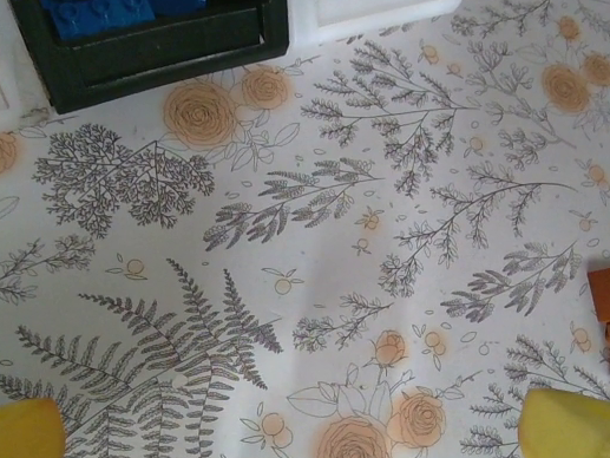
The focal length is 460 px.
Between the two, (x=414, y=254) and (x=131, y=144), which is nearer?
(x=131, y=144)

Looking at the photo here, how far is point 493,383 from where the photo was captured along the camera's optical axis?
0.831 ft

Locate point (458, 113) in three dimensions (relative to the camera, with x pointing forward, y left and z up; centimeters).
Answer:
(30.4, -9.8, 7.4)

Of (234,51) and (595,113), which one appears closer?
(234,51)

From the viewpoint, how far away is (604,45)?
36.7cm

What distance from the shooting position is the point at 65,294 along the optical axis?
0.669ft

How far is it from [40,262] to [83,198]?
1.43 inches

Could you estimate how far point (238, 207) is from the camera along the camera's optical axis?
24.1cm

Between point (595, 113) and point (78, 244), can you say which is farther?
point (595, 113)

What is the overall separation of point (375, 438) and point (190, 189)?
0.515 ft

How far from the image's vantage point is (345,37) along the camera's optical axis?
259 mm

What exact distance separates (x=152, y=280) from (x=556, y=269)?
0.24 metres

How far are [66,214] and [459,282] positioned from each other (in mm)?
213

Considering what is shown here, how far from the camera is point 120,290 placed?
21.2cm

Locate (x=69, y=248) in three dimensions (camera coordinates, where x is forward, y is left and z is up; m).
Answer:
(0.210, 0.111, -0.009)

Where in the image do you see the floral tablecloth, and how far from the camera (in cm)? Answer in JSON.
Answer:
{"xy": [372, 202], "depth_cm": 26.6}

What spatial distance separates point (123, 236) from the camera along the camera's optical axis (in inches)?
8.64

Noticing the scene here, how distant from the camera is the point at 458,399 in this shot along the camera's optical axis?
9.62 inches
